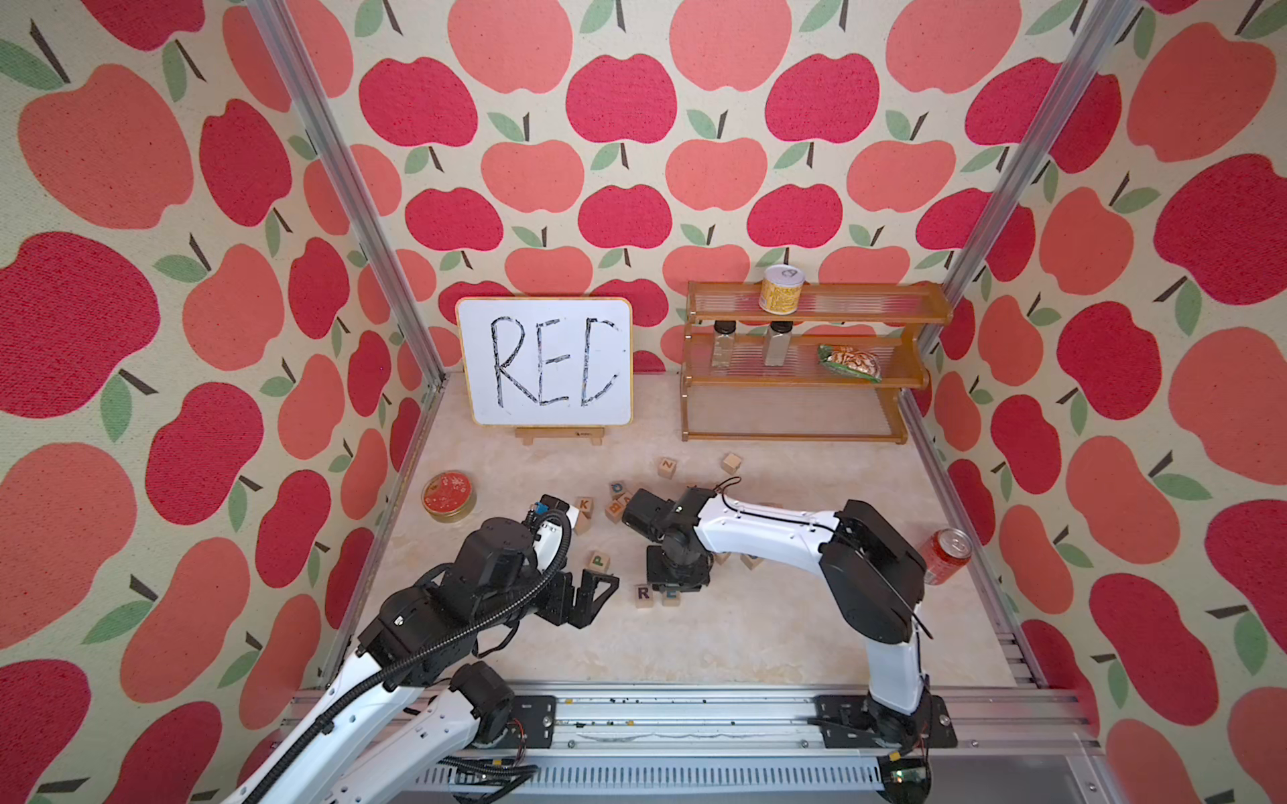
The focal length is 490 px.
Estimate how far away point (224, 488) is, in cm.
64.5
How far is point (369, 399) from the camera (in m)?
1.019
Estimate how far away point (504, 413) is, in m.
1.049
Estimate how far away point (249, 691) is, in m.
0.684
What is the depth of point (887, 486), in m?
1.021
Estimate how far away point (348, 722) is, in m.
0.429
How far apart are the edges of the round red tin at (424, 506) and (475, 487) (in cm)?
10.2
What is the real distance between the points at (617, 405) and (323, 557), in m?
0.591
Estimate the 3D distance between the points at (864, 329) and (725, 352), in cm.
40.9
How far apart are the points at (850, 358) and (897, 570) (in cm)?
54.7
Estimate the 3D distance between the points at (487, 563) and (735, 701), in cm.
52.5
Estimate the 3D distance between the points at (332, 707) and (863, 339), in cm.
118.6
